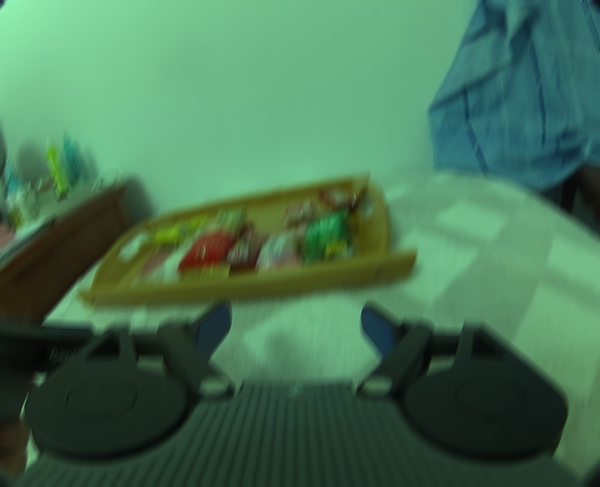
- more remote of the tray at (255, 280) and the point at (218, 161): the point at (218, 161)
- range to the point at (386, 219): 251 mm
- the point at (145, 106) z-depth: 608 mm
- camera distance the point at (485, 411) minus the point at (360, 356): -129 mm
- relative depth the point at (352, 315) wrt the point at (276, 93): -382 mm
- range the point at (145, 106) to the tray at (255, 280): 654 mm
